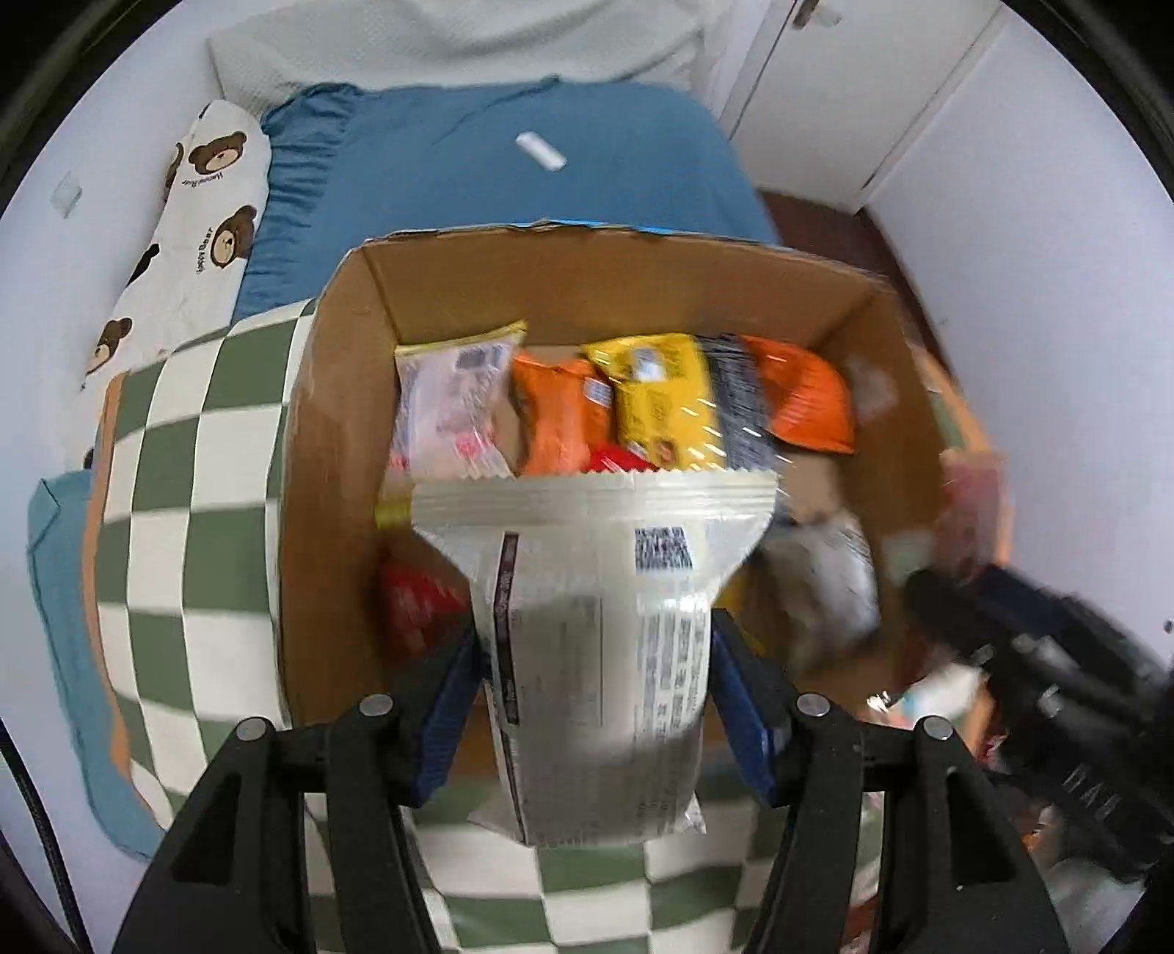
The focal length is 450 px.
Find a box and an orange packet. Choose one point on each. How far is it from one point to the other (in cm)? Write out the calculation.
Box: at (580, 282), depth ≈ 23.3 cm
Orange packet: at (564, 398), depth ≈ 26.9 cm
Difference in the image plane ≈ 6.1 cm
Depth difference = 26.9 − 23.3 = 3.6 cm
Total distance = √(difference in the image plane² + depth difference²) = √(6.1² + 3.6²) = 7.1 cm
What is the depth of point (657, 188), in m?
0.834
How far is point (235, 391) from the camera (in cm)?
26.3
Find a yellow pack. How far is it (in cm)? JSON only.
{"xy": [658, 376], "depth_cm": 27.5}
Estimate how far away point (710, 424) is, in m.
0.270
